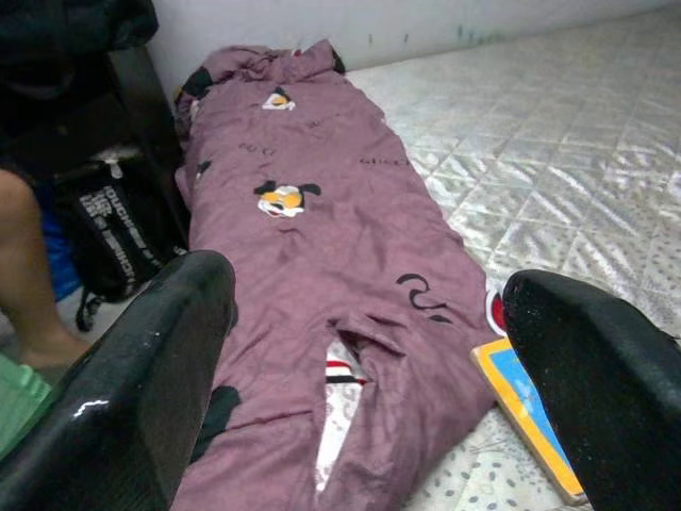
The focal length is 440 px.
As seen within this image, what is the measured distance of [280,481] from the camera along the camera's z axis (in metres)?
0.381

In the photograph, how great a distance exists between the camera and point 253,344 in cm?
53.3

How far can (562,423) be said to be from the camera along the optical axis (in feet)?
0.261

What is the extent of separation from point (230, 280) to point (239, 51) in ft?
4.372

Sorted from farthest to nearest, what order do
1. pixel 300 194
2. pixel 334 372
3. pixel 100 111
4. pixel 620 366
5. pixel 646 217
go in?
pixel 100 111 > pixel 300 194 > pixel 646 217 > pixel 334 372 > pixel 620 366

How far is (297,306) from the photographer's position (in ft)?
1.879

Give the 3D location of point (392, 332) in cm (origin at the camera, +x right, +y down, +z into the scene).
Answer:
(5.1, 8.1, 45.4)

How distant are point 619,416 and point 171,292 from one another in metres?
0.074

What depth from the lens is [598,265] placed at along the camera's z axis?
0.590 metres

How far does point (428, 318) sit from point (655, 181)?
0.517 meters

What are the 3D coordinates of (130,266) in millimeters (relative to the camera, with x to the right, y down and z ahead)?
(-572, 30, 1159)

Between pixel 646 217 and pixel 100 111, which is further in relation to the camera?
pixel 100 111

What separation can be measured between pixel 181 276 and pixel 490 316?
0.483 m

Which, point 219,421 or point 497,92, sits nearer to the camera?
point 219,421

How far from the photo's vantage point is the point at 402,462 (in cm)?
35.1

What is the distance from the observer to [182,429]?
73mm

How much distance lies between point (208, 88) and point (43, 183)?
1.608ft

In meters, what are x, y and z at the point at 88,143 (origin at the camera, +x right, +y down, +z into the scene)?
(-0.597, -0.263, 1.010)

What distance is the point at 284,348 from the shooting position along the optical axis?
523mm

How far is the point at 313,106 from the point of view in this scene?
107.1 cm

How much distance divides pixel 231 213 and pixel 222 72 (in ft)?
2.146

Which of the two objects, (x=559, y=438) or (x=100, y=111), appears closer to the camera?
(x=559, y=438)

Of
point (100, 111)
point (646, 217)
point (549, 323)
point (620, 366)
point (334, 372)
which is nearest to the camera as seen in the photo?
point (620, 366)
